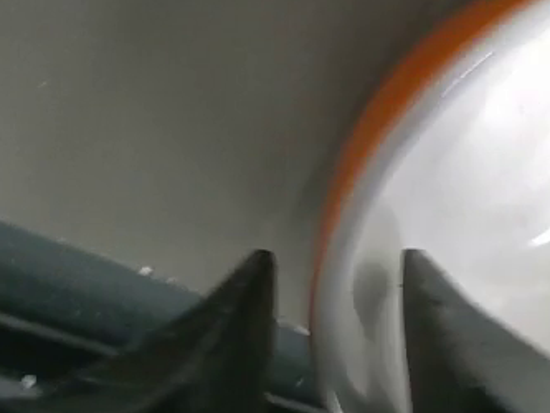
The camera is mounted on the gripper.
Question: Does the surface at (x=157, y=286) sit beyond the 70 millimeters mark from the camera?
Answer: Yes.

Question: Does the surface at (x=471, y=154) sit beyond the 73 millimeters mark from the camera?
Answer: Yes.

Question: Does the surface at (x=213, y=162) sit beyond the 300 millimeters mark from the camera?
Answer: No.

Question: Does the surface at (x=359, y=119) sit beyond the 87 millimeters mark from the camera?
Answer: Yes.

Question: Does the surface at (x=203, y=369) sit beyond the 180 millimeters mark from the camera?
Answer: No.

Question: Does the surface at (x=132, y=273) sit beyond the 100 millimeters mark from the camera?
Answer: Yes.

